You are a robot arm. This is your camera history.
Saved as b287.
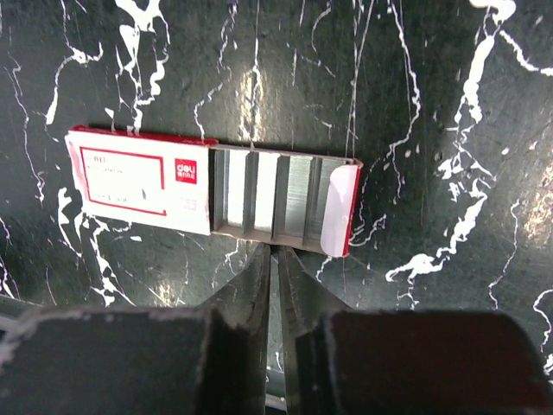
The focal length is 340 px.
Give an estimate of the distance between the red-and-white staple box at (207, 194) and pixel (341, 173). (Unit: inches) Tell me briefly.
2.2 inches or so.
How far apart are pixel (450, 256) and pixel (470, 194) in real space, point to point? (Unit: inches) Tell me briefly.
Roughly 1.0 inches.
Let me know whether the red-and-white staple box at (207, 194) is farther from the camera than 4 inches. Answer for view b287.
Yes
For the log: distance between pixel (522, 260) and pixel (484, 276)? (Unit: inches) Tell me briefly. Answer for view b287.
roughly 0.6 inches
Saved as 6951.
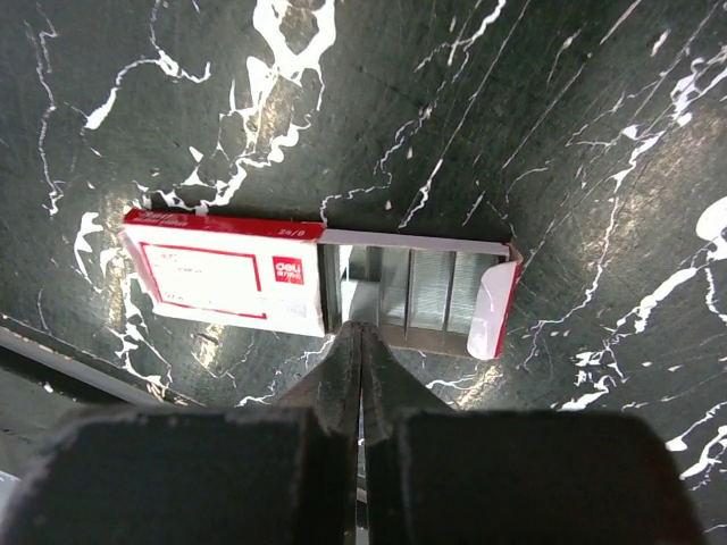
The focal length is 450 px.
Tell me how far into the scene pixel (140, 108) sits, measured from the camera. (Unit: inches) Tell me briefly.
Roughly 5.2 inches.
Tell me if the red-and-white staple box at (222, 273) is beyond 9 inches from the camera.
No
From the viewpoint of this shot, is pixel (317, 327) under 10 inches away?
Yes
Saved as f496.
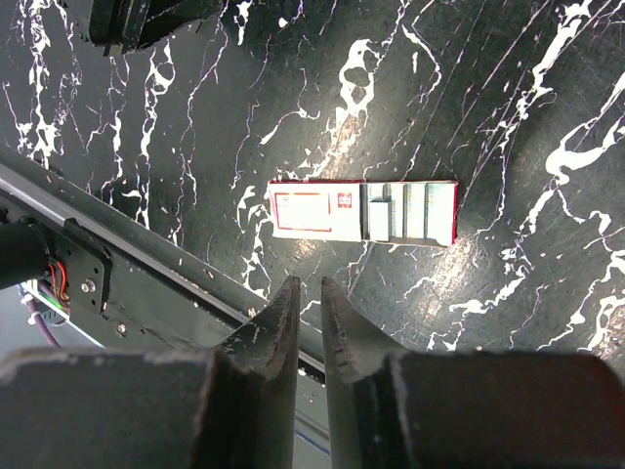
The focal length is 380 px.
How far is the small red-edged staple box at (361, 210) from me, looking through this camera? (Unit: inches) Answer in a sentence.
That's 9.8 inches.
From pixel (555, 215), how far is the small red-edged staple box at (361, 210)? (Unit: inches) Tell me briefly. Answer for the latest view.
roughly 4.4 inches
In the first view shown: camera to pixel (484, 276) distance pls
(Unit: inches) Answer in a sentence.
It's roughly 5.2 inches from the lens.
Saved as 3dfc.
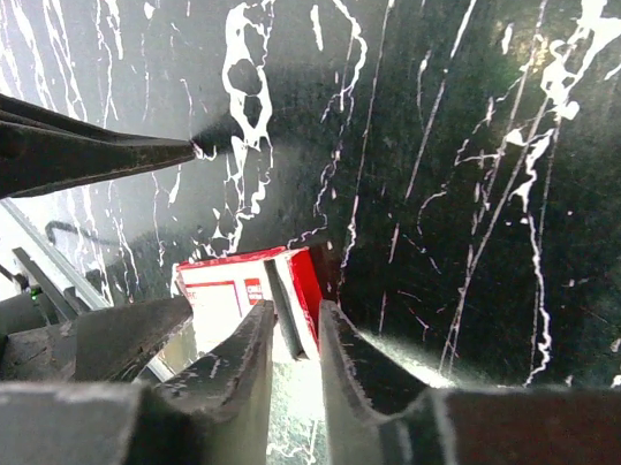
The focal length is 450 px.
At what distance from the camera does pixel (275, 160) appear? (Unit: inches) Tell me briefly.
Depth: 6.0 inches.
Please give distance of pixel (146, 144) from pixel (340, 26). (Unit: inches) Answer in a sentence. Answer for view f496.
That's roughly 7.4 inches.
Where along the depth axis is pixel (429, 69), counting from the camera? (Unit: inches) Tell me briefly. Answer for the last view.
Somewhere near 4.1 inches.
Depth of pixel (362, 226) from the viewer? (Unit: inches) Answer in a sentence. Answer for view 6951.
I'd estimate 5.5 inches.
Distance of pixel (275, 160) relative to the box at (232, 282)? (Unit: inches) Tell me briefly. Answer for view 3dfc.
About 2.0 inches apart.
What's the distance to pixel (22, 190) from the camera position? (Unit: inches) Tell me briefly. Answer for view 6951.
6.3 inches from the camera.
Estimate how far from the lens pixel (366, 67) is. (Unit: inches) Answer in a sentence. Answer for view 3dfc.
I'd say 4.6 inches.
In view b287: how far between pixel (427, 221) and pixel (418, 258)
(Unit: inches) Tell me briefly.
Looks like 0.6 inches.
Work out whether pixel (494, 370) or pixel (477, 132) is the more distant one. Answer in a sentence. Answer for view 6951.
Pixel (494, 370) is the farther one.
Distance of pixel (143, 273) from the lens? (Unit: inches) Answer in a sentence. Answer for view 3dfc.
The depth is 10.2 inches.
